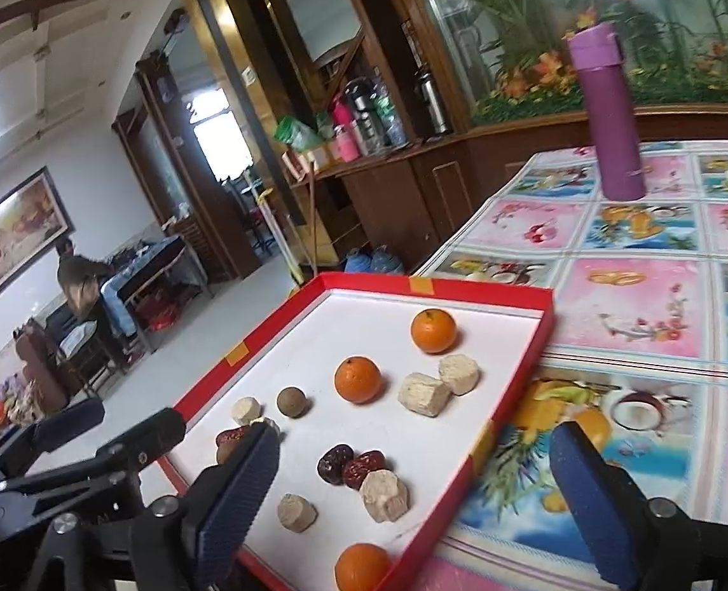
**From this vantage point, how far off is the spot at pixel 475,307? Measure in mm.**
323 mm.

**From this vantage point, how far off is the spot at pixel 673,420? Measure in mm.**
161 mm.

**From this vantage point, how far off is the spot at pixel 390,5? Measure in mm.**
1429 mm.

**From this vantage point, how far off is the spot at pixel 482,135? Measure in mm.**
1379 mm.

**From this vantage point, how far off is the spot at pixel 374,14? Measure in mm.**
1390 mm.

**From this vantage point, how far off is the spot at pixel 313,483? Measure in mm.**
232 mm.

